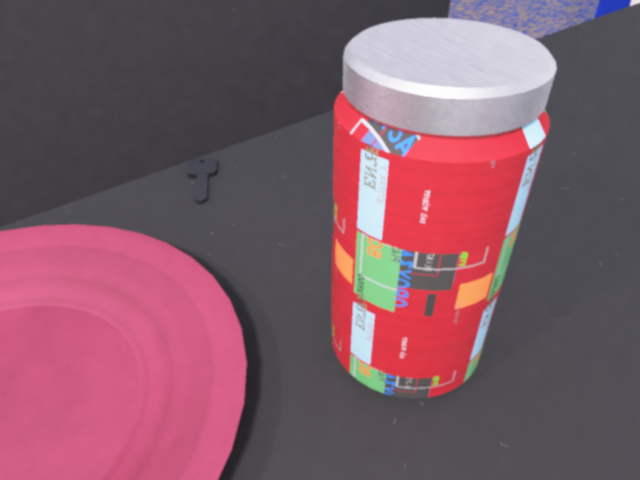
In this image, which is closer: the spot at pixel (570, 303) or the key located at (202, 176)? spot at pixel (570, 303)
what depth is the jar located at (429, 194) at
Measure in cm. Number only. 15.5
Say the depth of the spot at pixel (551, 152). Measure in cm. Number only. 38.9
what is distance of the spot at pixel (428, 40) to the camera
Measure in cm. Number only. 16.7
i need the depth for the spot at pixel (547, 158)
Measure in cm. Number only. 38.3
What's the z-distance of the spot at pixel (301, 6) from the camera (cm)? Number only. 78.0
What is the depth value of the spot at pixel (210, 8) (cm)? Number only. 69.5
